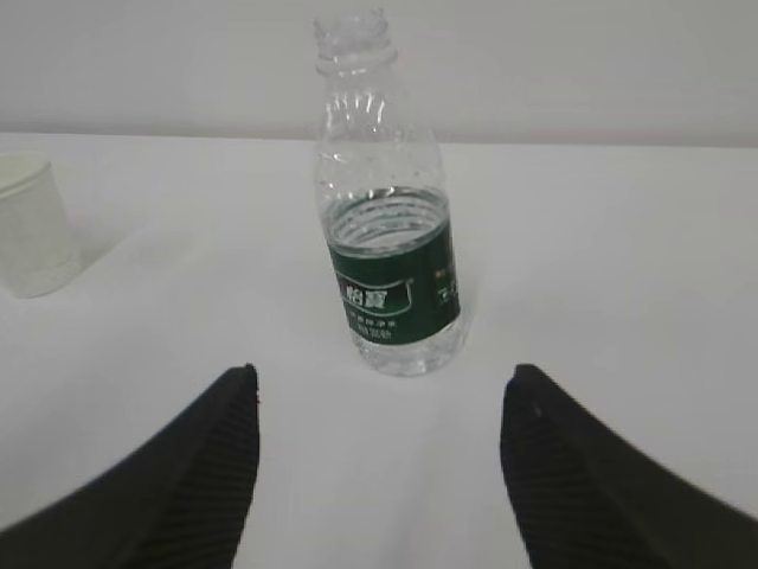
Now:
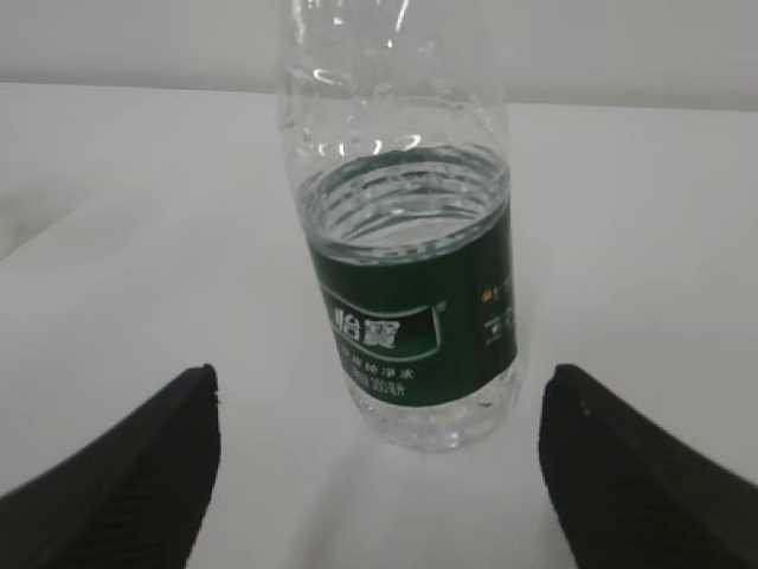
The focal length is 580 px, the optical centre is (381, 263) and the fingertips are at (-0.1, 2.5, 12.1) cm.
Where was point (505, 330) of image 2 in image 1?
[451, 296]
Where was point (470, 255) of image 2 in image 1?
[427, 250]
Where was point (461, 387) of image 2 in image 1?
[425, 331]
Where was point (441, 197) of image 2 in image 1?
[409, 218]
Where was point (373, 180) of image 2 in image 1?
[366, 209]
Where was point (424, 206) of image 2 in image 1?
[399, 224]
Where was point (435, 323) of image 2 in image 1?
[408, 291]
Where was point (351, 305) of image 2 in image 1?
[357, 282]
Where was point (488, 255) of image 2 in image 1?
[437, 249]
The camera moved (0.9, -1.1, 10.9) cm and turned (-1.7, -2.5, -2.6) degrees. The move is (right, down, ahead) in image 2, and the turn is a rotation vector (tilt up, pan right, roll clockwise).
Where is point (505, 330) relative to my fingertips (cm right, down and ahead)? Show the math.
Same point in image 1: (451, 296)
Lens distortion: small
Corrected for the turn = (451, 296) rotated by (1.7, 2.5, 2.6) degrees = (476, 283)
Parallax in y = 283 − 330 = -47 px
Pixels from centre = 283 − 263 = 20 px
Depth = (focal length × move down − pixels from centre × move ahead) ÷ parallax = (580 × (-1.1) − 20 × 10.9) ÷ (-47) = (-638 − 218) ÷ (-47) = -856 ÷ (-47) = 18.2 cm
Right of the camera = (x − centre x) × depth ÷ focal length = (505 − 381) × 18.2 ÷ 580 = 3.9 cm
Down from the camera = (y − centre y) × depth ÷ focal length = (330 − 263) × 18.2 ÷ 580 = 2.1 cm
Offset = (right, down, depth) − fingertips = (3.9, 2.1, 18.2) − (-0.1, 2.5, 12.1) = (4.0, -0.4, 6.1) cm
Between the fingers? no
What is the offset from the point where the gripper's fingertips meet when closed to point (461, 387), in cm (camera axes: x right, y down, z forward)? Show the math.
Same point in image 1: (425, 331)
Lens distortion: small
Corrected for the turn = (425, 331) rotated by (1.7, 2.5, 2.6) degrees = (448, 316)
Parallax in y = 316 − 387 = -71 px
Pixels from centre = 316 − 263 = 53 px
Depth = (focal length × move down − pixels from centre × move ahead) ÷ parallax = (580 × (-1.1) − 53 × 10.9) ÷ (-71) = (-638 − 577.7) ÷ (-71) = -1215.7 ÷ (-71) = 17.1 cm
Right of the camera = (x − centre x) × depth ÷ focal length = (461 − 381) × 17.1 ÷ 580 = 2.4 cm
Down from the camera = (y − centre y) × depth ÷ focal length = (387 − 263) × 17.1 ÷ 580 = 3.7 cm
Offset = (right, down, depth) − fingertips = (2.4, 3.7, 17.1) − (-0.1, 2.5, 12.1) = (2.5, 1.2, 5.0) cm
Between the fingers? no
